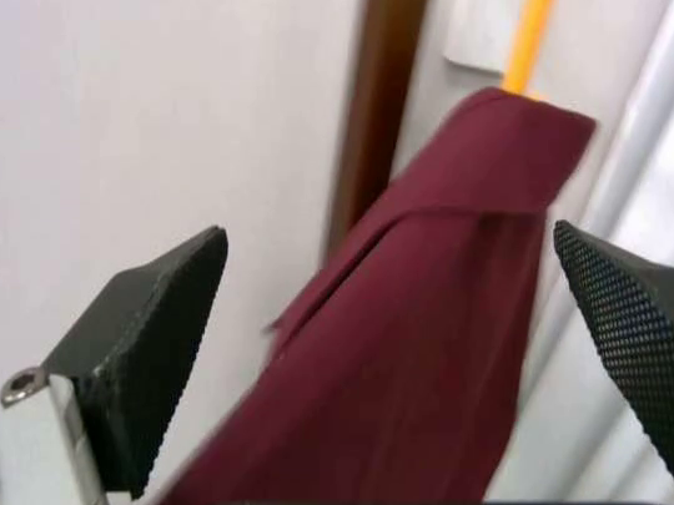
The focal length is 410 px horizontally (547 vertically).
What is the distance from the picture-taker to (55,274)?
0.44 metres

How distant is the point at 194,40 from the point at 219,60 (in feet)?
0.08

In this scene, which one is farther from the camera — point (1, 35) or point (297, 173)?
point (297, 173)

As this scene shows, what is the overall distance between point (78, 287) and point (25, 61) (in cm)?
18.1

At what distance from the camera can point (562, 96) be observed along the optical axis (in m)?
0.59

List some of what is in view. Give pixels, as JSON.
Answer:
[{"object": "orange bar", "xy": [537, 1]}, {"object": "brown wooden clothes hanger", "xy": [385, 65]}]

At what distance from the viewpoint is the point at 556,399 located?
72.1 cm

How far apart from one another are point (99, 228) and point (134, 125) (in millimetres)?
96

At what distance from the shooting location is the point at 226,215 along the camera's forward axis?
46.1 cm

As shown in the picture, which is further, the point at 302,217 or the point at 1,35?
the point at 302,217

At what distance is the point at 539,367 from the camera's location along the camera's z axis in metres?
0.78

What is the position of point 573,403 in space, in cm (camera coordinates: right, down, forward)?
(41.5, 19.8, 68.8)

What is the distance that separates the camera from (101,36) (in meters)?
0.35

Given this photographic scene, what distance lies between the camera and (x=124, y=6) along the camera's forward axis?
34.9cm

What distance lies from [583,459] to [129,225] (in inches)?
29.10

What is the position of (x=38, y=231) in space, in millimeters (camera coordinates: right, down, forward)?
(-297, -16, 412)

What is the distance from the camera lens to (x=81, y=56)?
0.36 metres
